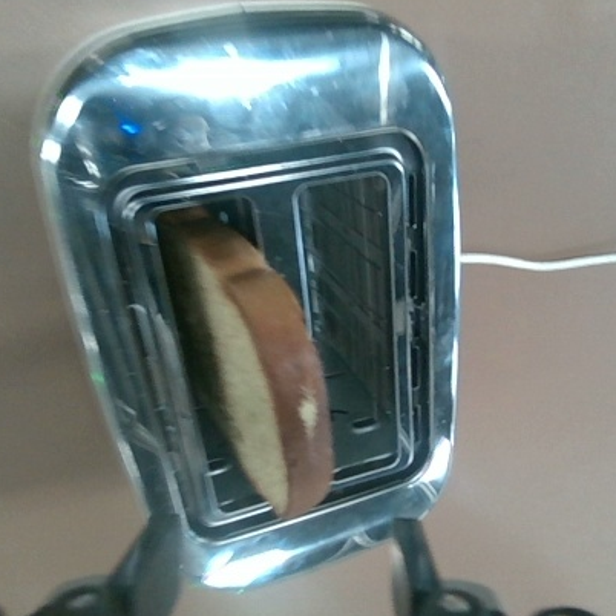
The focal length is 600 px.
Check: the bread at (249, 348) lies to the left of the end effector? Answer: yep
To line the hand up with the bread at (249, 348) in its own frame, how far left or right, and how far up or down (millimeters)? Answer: left 14 millimeters / up 51 millimeters
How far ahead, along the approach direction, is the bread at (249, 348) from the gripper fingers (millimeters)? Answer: 33 millimeters
